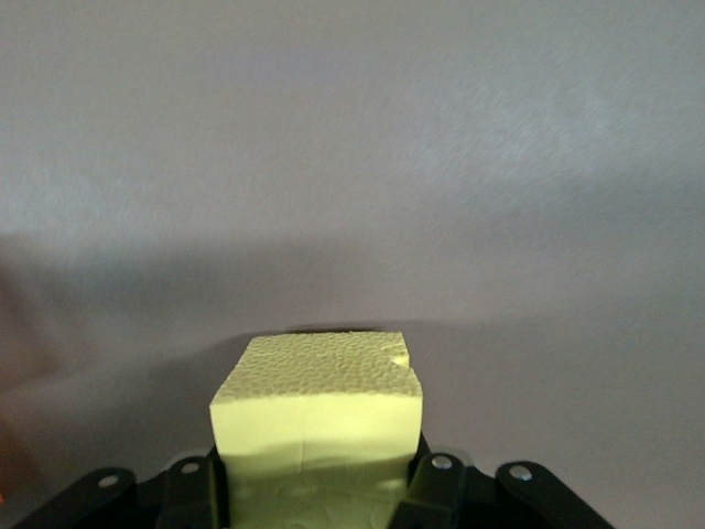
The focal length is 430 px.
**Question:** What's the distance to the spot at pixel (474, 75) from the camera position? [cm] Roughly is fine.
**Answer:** Somewhere near 18 centimetres.

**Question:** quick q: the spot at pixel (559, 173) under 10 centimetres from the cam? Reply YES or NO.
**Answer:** NO

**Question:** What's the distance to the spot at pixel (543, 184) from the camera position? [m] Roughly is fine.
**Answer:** I'd say 0.18 metres.

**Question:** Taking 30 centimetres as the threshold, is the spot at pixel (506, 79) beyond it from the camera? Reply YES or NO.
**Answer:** NO

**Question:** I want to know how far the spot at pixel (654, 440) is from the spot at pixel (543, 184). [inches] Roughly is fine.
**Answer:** Roughly 5 inches.

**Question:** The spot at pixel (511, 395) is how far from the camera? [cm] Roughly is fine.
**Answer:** Roughly 20 centimetres from the viewpoint.

